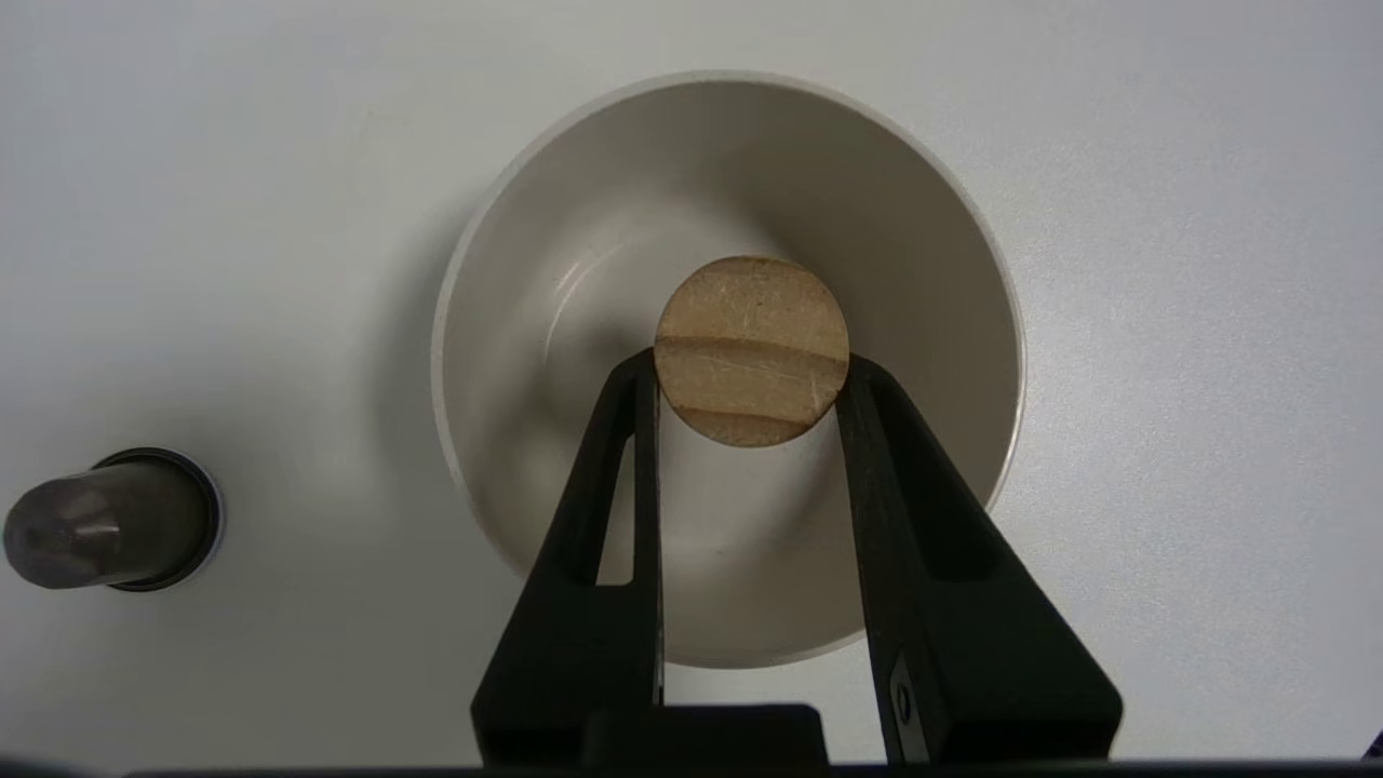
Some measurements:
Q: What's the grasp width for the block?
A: Approximately 3.3 cm.
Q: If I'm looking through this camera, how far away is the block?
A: Approximately 11.8 cm.
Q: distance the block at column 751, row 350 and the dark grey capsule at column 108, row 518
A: Approximately 15.0 cm.
